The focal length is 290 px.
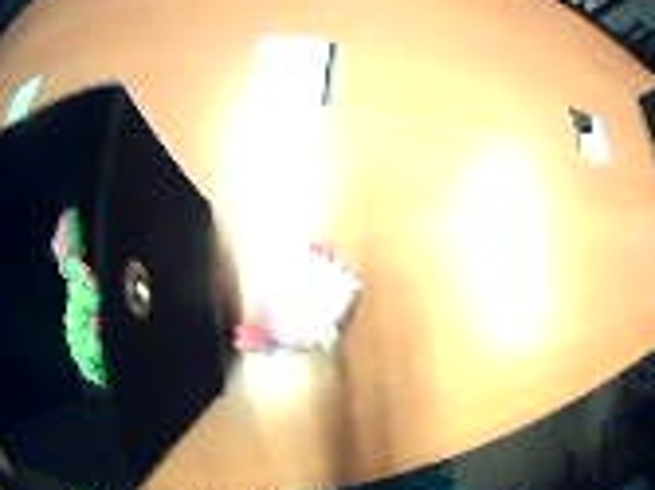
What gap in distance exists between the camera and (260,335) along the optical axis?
391mm

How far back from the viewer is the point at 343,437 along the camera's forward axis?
413 millimetres

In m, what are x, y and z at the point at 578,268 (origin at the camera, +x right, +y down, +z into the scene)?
(0.545, 0.052, 0.479)

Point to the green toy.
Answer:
(84, 319)

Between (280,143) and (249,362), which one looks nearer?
(249,362)

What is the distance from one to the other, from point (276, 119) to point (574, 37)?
1.060 metres

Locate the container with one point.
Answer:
(103, 229)

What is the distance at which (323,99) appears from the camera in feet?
1.683

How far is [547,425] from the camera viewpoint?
3.685 feet

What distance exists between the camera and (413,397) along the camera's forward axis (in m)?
0.426

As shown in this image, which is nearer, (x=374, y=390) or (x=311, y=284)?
(x=311, y=284)

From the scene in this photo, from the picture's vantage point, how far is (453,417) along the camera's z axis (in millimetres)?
419

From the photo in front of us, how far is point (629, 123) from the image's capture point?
596 mm

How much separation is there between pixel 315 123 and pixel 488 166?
1.111 ft

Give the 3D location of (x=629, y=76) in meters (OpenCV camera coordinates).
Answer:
(1.149, -0.784, 0.657)

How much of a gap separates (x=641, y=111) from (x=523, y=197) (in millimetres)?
908

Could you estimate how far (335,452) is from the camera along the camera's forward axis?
407mm

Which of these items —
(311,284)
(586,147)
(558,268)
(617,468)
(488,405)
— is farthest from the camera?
(617,468)

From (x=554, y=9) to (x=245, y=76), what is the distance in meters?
1.086
